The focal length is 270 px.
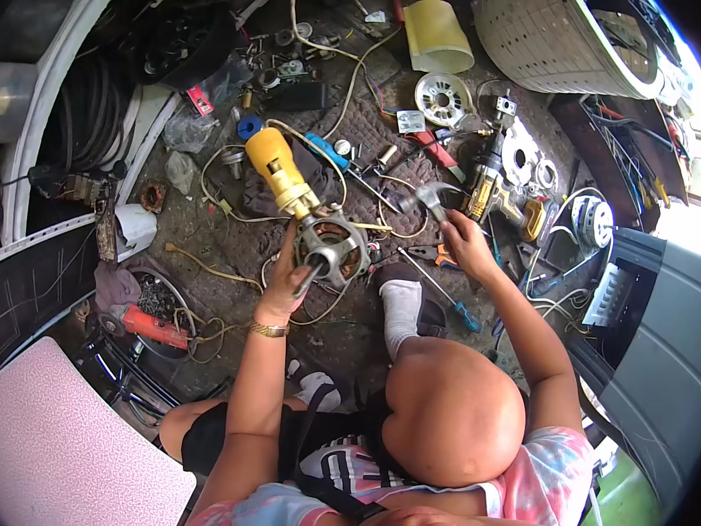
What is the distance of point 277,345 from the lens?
34.6 centimetres

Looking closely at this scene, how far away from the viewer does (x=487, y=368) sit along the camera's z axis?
201mm

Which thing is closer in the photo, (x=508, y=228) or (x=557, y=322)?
(x=508, y=228)

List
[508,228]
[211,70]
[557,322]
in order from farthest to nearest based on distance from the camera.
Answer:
[557,322], [508,228], [211,70]

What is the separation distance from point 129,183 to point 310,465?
720 millimetres

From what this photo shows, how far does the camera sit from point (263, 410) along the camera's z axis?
323 millimetres

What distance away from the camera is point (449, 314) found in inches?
24.71

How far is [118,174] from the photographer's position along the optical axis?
1.503ft

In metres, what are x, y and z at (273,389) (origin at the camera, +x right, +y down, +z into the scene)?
(-0.106, 0.178, 0.338)

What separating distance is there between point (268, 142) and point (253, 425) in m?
0.39

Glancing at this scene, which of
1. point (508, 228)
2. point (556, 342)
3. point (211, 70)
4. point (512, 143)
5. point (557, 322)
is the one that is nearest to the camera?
point (556, 342)

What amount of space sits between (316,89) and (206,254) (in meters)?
0.47

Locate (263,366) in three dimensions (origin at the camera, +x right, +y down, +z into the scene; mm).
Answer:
(-115, 139, 331)

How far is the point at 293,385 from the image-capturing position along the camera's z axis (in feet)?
2.09

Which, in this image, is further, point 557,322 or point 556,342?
point 557,322

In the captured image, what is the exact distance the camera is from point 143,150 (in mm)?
468

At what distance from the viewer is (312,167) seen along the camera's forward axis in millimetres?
481

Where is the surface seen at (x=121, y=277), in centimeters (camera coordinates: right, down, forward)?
(-62.6, 4.0, 54.7)

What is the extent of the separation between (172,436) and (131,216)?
1.587ft

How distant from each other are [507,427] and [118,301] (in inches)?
33.55

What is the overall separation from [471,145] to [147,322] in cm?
89.1

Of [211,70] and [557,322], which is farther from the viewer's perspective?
[557,322]

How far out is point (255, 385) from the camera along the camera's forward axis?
32.7cm
